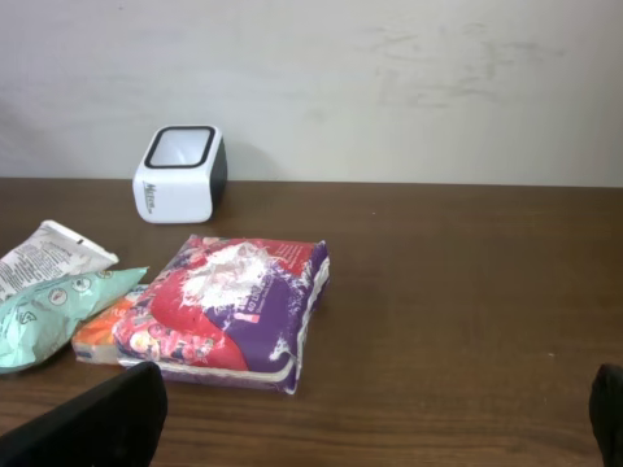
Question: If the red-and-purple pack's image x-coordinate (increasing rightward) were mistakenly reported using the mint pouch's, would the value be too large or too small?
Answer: Too small.

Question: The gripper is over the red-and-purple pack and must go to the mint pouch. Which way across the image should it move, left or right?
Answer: Left.

